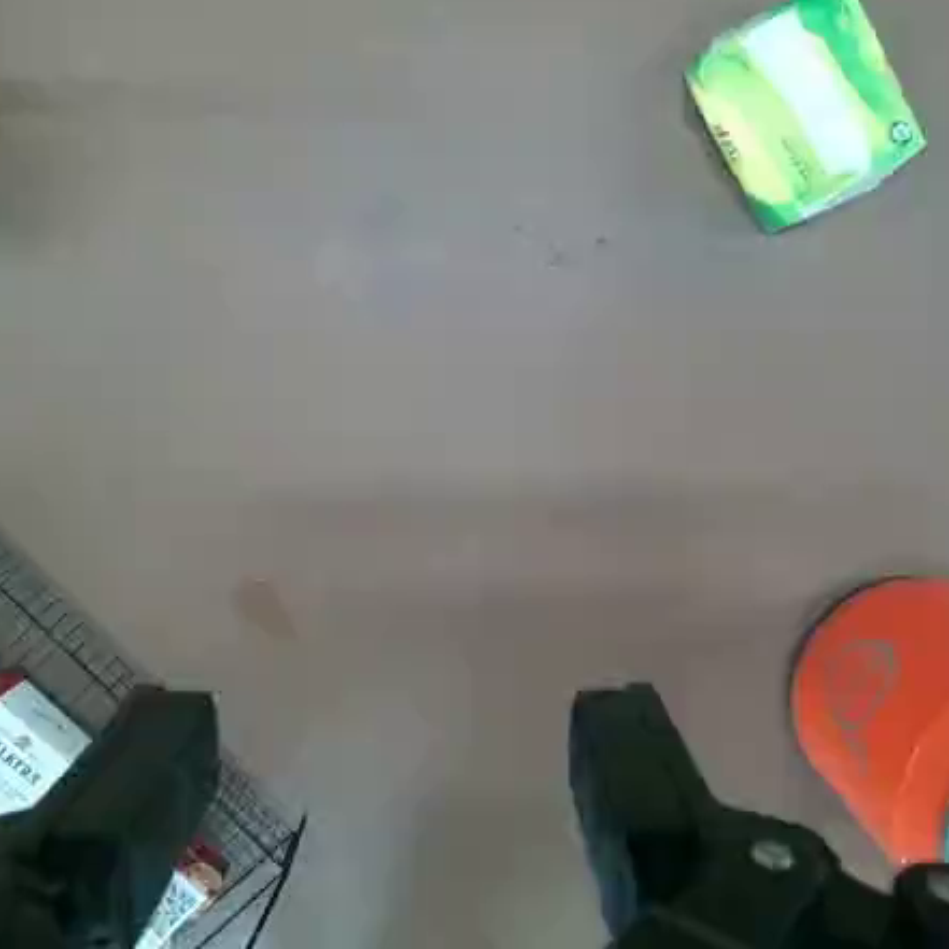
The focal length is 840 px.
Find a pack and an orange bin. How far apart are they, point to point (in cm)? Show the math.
Pack: pixel (803, 102), depth ~ 52.4 cm
Orange bin: pixel (930, 700), depth ~ 48.4 cm
Gap in the image plane ~ 37.2 cm
Depth gap = 52.4 - 48.4 = 4.0 cm
Distance = sqrt(gap in the image plane**2 + depth gap**2) = sqrt(37.2**2 + 4.0**2) = 37.4 cm
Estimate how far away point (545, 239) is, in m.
0.602
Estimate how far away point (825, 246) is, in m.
0.597
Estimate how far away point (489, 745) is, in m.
0.652
